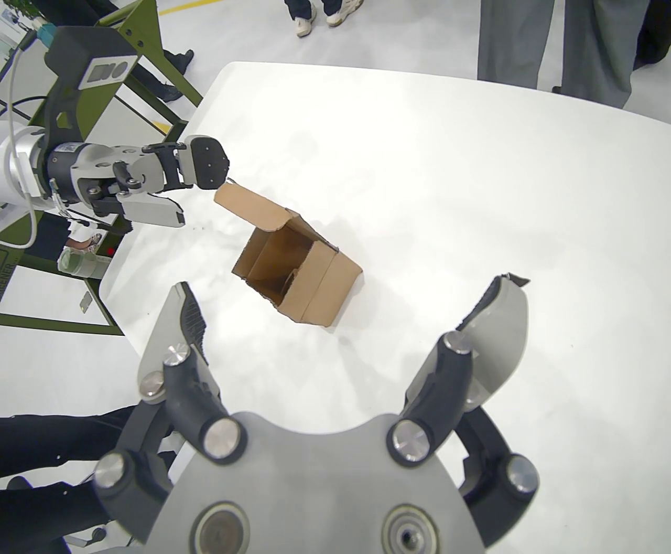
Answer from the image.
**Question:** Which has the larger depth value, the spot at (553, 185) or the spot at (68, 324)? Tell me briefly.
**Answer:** The spot at (68, 324), I'd say.

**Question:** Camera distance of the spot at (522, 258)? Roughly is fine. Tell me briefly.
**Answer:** That's 0.24 metres.

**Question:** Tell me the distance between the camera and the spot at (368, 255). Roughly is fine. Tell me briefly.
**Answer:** I'd say 0.31 metres.

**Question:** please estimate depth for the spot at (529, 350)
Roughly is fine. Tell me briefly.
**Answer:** The depth is 0.22 metres.

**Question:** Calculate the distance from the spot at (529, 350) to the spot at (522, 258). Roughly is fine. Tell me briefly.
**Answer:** 0.09 metres

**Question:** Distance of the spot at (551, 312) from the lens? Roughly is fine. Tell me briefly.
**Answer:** The camera is 0.22 metres from the spot at (551, 312).

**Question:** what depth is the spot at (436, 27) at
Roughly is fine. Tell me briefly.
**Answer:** Somewhere near 1.08 metres.

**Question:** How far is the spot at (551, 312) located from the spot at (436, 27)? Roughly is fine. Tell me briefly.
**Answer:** The distance is about 1.45 metres.

